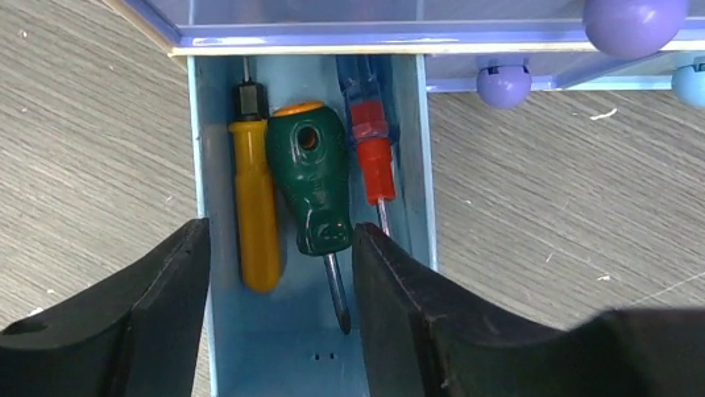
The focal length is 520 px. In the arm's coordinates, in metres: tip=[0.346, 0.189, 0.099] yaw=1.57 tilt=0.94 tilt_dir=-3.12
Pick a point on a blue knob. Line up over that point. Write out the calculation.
Blue knob: at (693, 81)
Going straight down, the gripper lands at: (286, 222)
Error right in the picture ≈ 0.150 m
Error up in the picture ≈ 0.052 m
Picture right, in the arm's axes = (cos(yaw), sin(yaw)) = (cos(1.57), sin(1.57)) = (0.001, 1.000)
Picture up, in the arm's axes = (-sin(yaw), cos(yaw)) = (-1.000, 0.001)
Move = error right × picture right + error up × picture up = 0.150 × (0.001, 1.000) + 0.052 × (-1.000, 0.001) = (-0.052, 0.150) m
Goal = tip + move = (0.346, 0.189) + (-0.052, 0.150) = (0.294, 0.339) m
Distance to move = √((-0.052)² + 0.150²) = 0.159 m
Lined up already (within 0.02 m)? 0.159 ≥ 0.02, so no
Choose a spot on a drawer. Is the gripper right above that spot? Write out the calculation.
Drawer: at (283, 360)
Going straight down, the gripper lands at: (286, 222)
Error right in the picture ≈ 0.000 m
Error up in the picture ≈ -0.051 m
Picture right, in the arm's axes = (cos(yaw), sin(yaw)) = (cos(1.57), sin(1.57)) = (0.001, 1.000)
Picture up, in the arm's axes = (-sin(yaw), cos(yaw)) = (-1.000, 0.001)
Move = error right × picture right + error up × picture up = 0.000 × (0.001, 1.000) + (-0.051) × (-1.000, 0.001) = (0.051, 0.000) m
Goal = tip + move = (0.346, 0.189) + (0.051, 0.000) = (0.397, 0.189) m
Distance to move = √(0.051² + 0.000²) = 0.051 m
Lined up (within 0.02 m)? 0.051 ≥ 0.02, so no
